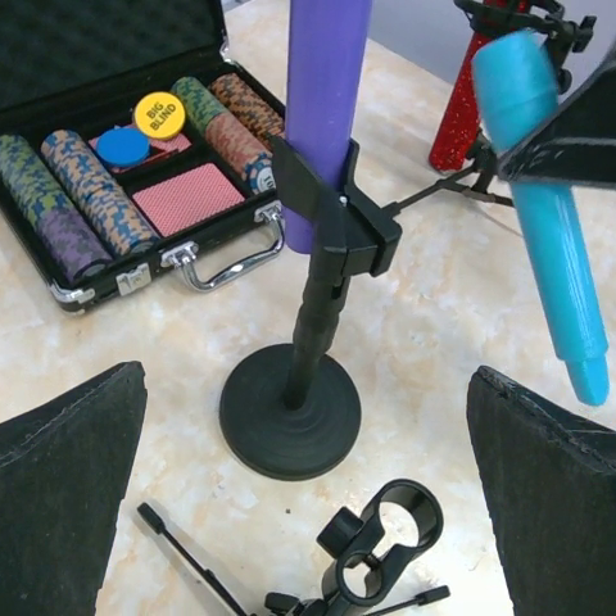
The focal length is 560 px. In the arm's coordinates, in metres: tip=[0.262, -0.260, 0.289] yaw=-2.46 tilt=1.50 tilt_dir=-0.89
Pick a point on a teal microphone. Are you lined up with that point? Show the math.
Teal microphone: at (512, 64)
Spot straight below the gripper: (261, 578)
Offset right in the picture: about 0.124 m
Offset up in the picture: about 0.226 m
Picture right, in the arm's axes = (cos(yaw), sin(yaw)) = (cos(-2.46), sin(-2.46)) = (-0.777, -0.630)
Picture up, in the arm's axes = (-sin(yaw), cos(yaw)) = (0.630, -0.777)
Move = offset right * picture right + offset up * picture up = 0.124 * (-0.777, -0.630) + 0.226 * (0.630, -0.777) = (0.046, -0.254) m
Target = tip + move = (0.262, -0.260) + (0.046, -0.254) = (0.308, -0.514) m
Length of the move = sqrt(0.046^2 + (-0.254)^2) = 0.258 m
Lined up (within 0.02 m)? 0.258 >= 0.02, so no
